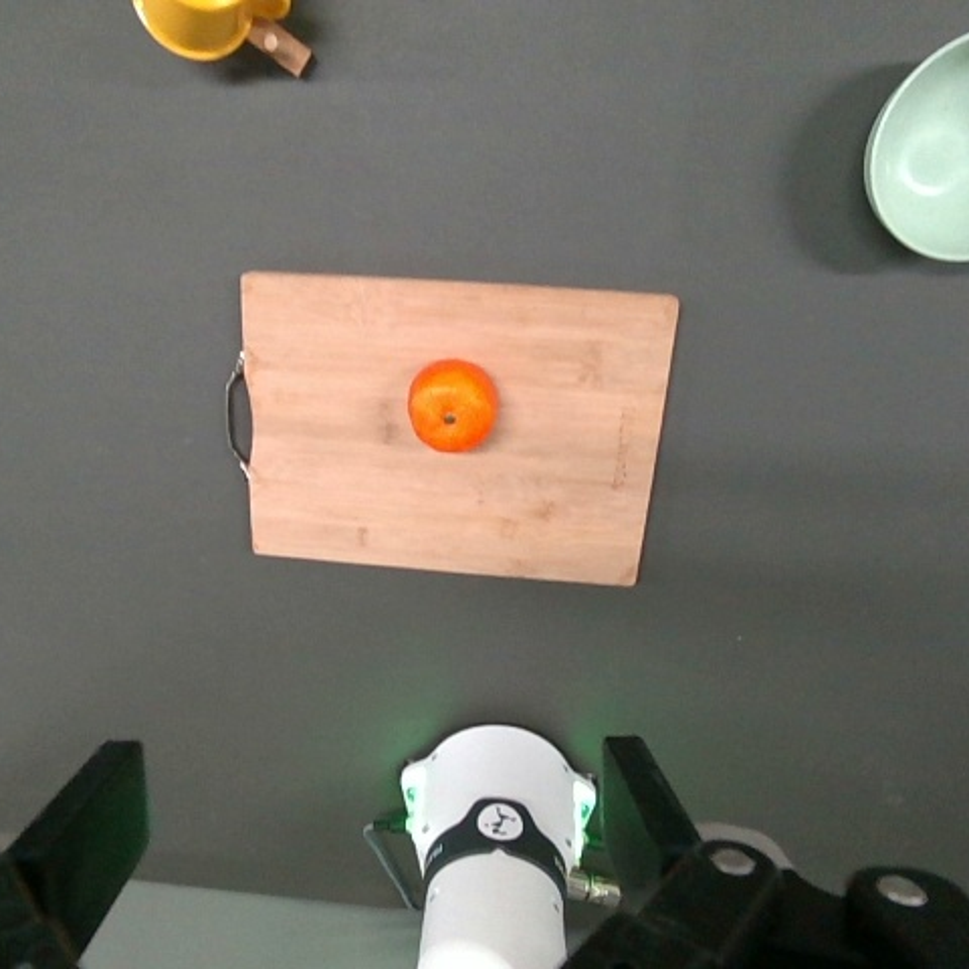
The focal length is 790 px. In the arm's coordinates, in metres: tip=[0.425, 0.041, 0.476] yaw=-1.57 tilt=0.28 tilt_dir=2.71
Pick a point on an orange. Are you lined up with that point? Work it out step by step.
Orange: pixel (453, 402)
Going straight down, the gripper lands at: (482, 374)
Offset right in the image: about -0.019 m
Offset up in the image: about -0.015 m
Image right, in the arm's axes = (cos(yaw), sin(yaw)) = (cos(-1.57), sin(-1.57)) = (0.001, -1.000)
Image up, in the arm's axes = (-sin(yaw), cos(yaw)) = (1.000, 0.001)
Move = offset right * image right + offset up * image up = -0.019 * (0.001, -1.000) + (-0.015) * (1.000, 0.001) = (-0.015, 0.019) m
New position = tip + move = (0.425, 0.041) + (-0.015, 0.019) = (0.410, 0.060) m
Length of the move = sqrt((-0.015)^2 + 0.019^2) = 0.024 m
Lined up (within 0.02 m)? 0.024 >= 0.02, so no
